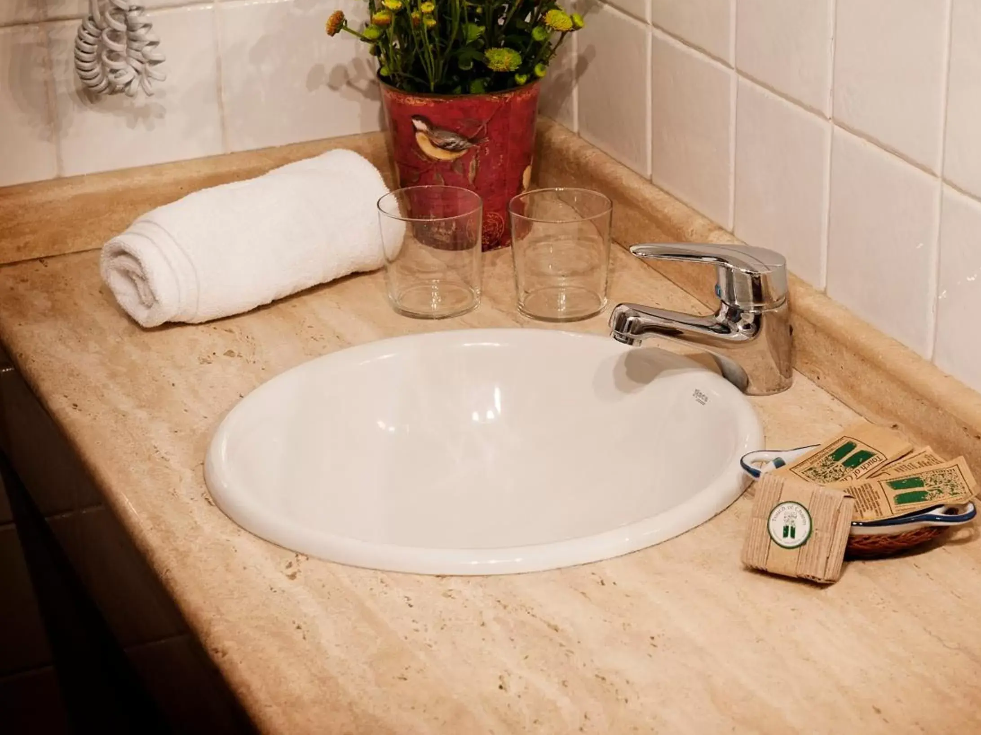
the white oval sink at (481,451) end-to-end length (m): 0.4
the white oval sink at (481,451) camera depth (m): 1.8
